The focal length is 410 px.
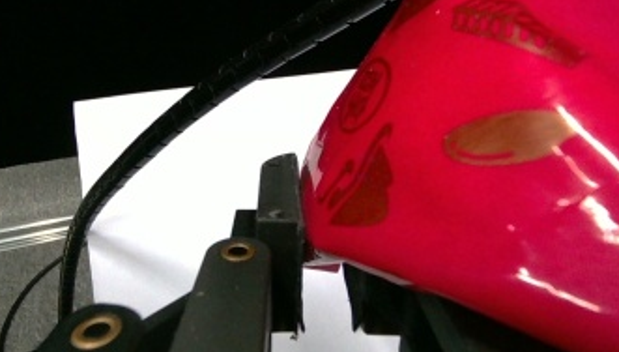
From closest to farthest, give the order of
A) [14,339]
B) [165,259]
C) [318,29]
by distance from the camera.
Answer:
[318,29] < [165,259] < [14,339]

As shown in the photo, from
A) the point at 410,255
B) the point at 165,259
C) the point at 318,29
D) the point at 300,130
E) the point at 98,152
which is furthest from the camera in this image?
the point at 300,130

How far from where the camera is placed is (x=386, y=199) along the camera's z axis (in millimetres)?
66

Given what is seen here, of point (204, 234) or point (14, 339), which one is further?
point (14, 339)

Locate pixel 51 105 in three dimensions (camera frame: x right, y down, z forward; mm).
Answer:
(-639, -173, 949)

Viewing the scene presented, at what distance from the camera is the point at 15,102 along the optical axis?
91.3 centimetres

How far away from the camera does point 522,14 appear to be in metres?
0.057

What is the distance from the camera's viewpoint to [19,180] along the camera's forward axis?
48.07 inches

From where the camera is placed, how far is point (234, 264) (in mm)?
67

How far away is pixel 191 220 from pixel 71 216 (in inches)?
42.27

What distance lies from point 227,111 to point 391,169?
0.329 meters

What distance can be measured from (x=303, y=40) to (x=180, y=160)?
237 mm

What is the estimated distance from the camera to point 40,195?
3.880ft

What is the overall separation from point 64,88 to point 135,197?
84.5 centimetres

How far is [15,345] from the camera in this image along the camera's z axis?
84.9cm

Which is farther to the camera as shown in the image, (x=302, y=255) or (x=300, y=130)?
(x=300, y=130)

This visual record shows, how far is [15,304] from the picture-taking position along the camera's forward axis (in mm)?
907

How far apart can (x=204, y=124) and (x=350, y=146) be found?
0.302 m

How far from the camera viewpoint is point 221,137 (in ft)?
1.122

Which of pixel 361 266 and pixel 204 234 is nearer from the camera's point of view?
pixel 361 266

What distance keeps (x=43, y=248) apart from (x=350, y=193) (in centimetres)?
122.8

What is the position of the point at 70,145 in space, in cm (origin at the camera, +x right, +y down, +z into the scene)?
(-64.7, -8.3, 104.5)

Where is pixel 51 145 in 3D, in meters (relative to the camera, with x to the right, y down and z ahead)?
(-0.685, -0.081, 1.021)
